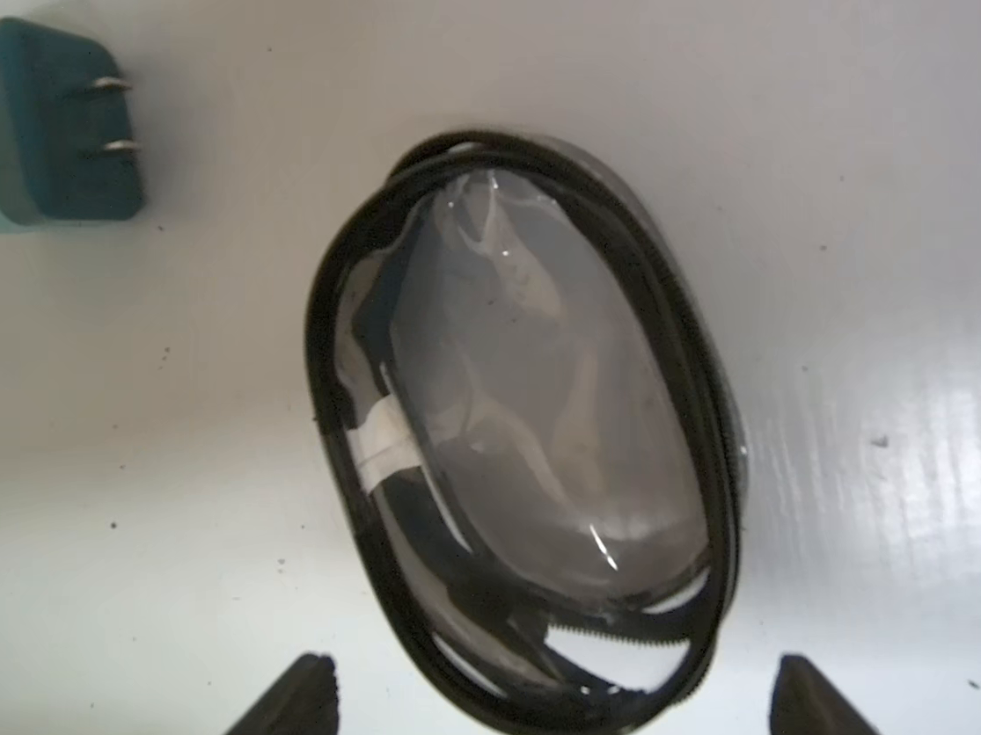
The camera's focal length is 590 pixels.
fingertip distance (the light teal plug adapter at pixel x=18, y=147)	6 in.
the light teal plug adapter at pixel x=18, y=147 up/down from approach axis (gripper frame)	3 in up.
